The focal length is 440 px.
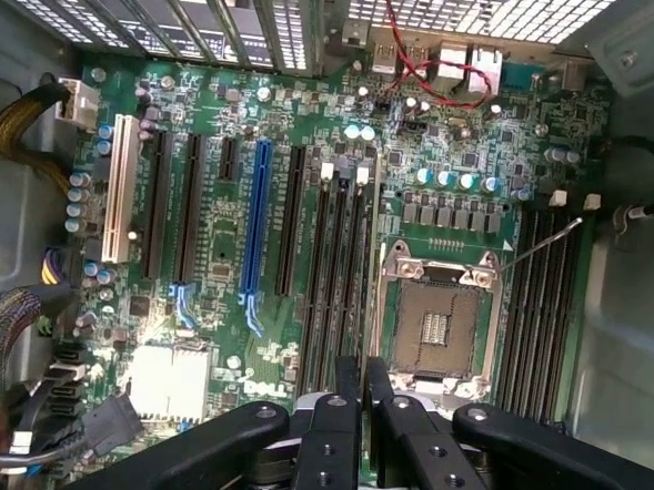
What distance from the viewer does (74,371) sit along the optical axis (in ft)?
0.84

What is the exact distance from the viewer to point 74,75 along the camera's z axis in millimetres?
255

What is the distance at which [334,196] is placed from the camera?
0.857 feet

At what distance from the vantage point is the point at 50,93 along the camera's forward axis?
0.664ft

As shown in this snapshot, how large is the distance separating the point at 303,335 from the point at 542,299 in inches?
5.87

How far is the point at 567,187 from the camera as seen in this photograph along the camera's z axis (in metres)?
0.27

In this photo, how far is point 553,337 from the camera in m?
0.27

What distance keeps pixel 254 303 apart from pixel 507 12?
0.20m

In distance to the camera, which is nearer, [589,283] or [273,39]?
[273,39]

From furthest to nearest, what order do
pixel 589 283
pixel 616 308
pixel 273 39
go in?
pixel 589 283 → pixel 616 308 → pixel 273 39

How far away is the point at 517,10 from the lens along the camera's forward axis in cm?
19.6

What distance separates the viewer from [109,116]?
0.26 metres

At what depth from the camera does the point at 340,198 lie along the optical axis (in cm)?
26.0

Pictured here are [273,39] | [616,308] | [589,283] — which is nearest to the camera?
[273,39]

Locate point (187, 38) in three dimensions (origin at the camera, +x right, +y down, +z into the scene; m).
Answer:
(-0.074, -0.109, 0.228)

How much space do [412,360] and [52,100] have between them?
0.782ft

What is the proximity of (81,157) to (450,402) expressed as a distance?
0.27 m

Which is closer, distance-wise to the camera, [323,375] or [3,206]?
[3,206]

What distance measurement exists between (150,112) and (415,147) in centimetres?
15.9

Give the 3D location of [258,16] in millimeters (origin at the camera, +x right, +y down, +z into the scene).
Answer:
(-30, -101, 191)

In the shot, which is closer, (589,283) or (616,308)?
(616,308)

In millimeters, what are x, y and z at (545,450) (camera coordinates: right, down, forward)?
(44, 41, 87)

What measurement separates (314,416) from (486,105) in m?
0.23
